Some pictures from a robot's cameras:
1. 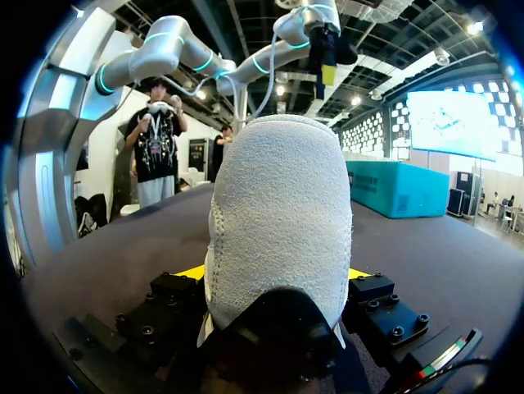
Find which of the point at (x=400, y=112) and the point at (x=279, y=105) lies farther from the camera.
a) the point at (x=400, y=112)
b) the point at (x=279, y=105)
b)
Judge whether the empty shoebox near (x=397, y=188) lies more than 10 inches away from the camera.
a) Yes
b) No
a)
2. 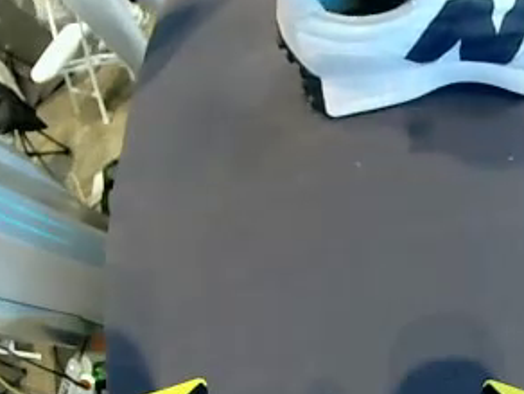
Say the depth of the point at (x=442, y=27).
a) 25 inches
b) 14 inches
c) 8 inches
c)
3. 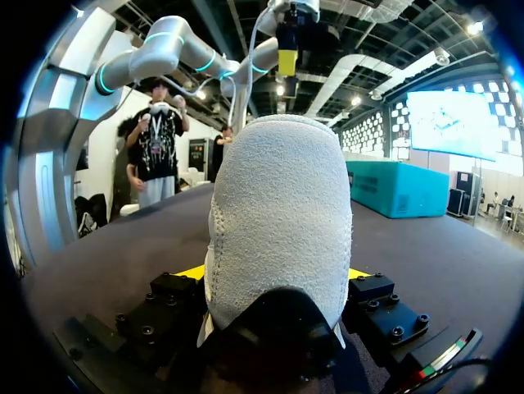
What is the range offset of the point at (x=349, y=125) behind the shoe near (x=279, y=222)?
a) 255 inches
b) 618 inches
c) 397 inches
a)
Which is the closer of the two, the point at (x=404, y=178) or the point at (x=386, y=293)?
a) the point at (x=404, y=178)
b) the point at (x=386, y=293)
b)
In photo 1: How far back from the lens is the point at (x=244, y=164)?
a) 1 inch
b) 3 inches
b)
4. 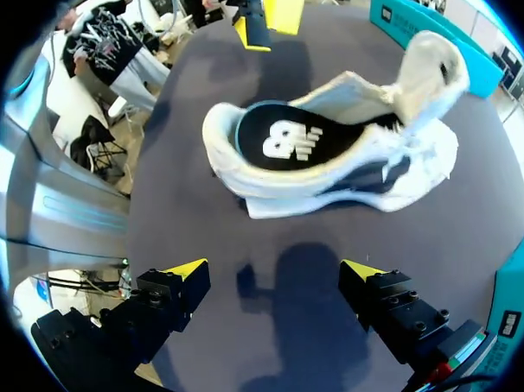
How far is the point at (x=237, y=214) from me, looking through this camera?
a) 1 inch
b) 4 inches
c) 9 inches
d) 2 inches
c)
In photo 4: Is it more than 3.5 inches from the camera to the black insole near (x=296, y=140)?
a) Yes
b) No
a)
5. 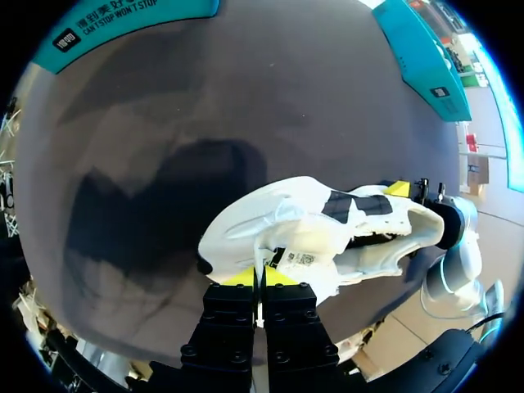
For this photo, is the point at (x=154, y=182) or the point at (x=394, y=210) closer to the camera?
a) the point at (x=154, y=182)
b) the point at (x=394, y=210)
b)
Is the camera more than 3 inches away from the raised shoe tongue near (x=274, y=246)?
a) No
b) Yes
b)
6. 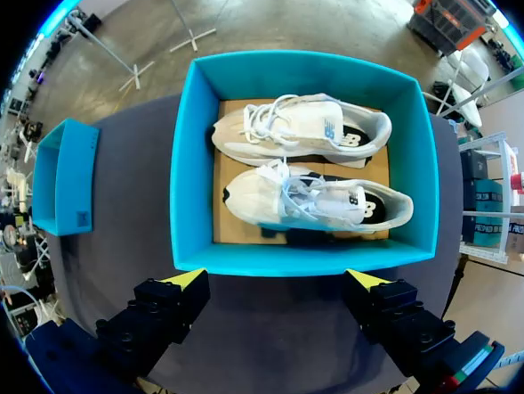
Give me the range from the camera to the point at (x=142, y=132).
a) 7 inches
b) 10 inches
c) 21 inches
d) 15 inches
d)
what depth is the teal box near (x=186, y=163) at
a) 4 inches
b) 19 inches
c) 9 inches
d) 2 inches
c)
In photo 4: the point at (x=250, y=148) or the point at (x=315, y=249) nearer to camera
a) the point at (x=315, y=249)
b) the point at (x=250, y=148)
b)
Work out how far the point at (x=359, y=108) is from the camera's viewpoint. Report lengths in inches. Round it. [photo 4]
5 inches
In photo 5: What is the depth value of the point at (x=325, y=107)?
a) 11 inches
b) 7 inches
b)
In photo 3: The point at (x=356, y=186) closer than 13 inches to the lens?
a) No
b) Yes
a)
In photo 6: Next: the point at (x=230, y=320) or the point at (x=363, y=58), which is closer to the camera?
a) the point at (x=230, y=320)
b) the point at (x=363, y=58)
a)
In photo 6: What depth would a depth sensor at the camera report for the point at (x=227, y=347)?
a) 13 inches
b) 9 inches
a)
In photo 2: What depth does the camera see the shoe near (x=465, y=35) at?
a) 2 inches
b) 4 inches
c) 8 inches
c)
